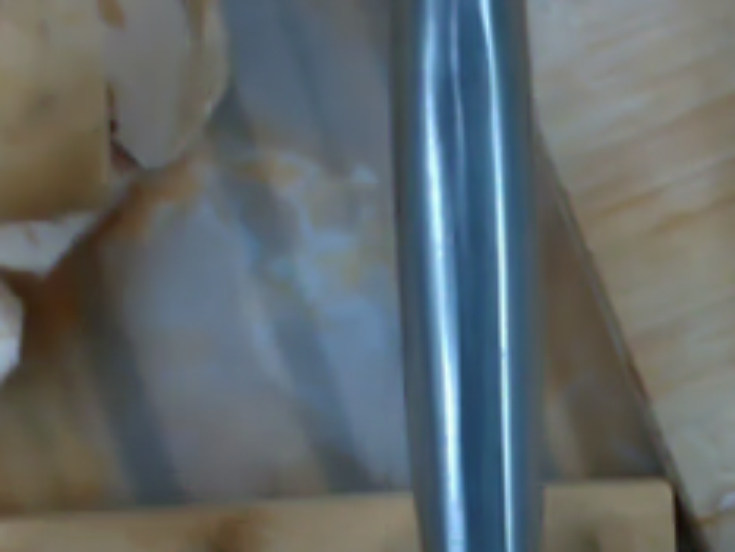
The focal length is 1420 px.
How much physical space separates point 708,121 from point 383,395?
91mm

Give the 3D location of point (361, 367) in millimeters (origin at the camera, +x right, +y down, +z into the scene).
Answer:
(-1, 20, 315)

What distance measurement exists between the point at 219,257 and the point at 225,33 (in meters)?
0.048

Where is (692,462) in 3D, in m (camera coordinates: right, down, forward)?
(0.068, 0.039, 0.291)

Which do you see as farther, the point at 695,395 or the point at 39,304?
the point at 39,304

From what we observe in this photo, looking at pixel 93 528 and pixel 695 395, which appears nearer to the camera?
pixel 695 395

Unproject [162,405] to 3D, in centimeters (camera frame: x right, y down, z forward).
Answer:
(-4.5, 2.9, 31.8)

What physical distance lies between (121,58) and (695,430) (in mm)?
137

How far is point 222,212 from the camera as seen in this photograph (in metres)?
0.318

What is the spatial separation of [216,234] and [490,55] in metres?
0.172

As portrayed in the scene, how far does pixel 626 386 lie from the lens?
1.008 ft

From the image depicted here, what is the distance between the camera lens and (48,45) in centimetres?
25.5

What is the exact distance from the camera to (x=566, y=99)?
0.295 meters

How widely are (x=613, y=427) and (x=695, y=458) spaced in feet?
0.075

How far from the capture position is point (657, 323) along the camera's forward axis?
0.959ft

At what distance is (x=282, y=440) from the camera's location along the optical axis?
1.036ft

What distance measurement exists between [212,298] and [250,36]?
5.7cm

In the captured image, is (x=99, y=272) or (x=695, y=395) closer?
(x=695, y=395)

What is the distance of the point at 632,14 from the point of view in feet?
0.965

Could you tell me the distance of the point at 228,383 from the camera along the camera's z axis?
0.317 metres

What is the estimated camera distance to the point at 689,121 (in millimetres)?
293
